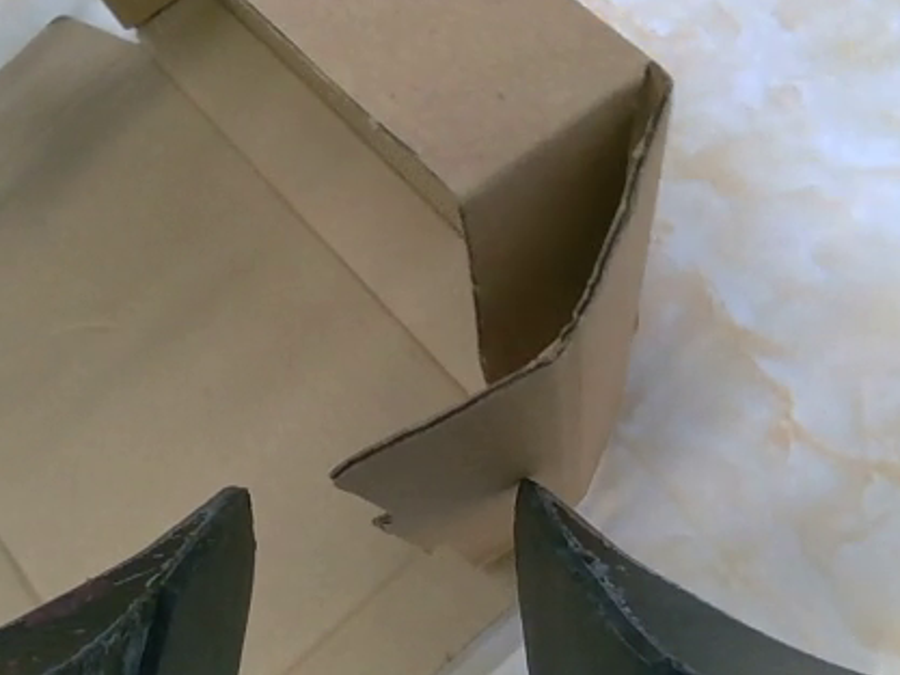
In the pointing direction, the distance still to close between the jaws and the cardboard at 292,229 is 0.123 m.
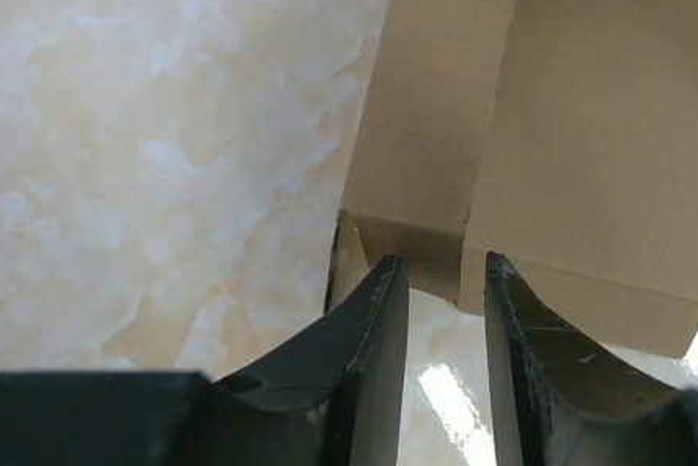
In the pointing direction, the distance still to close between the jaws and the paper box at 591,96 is 0.137 m.
